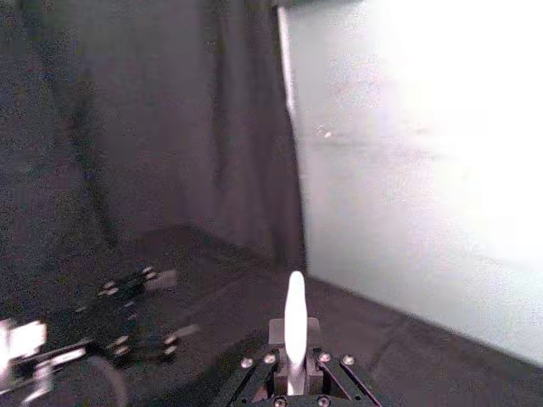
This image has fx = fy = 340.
What is the depth value of the spot at pixel (366,351) (mm)? Digits only. 400
How far is the spot at pixel (480,80) from me, looking through this camera (mm)? Digits only. 563
does the spot at pixel (512,223) exceed 1000 millimetres in distance from the camera no
Let me know the depth of the spot at pixel (212,214). [mm] Digits only. 878
In this picture, how far from the camera is the spot at pixel (80,214) (mm)? Digits only. 708
Give the 3D distance separating the spot at pixel (512,223) and the spot at pixel (212,214). [mm] Digits only. 652
What depth would a depth sensor at the camera report for the spot at pixel (198,109) (mm)? Digits only. 781
Estimate how far from the lens the spot at pixel (251,94) is. [mm] Digits only. 809
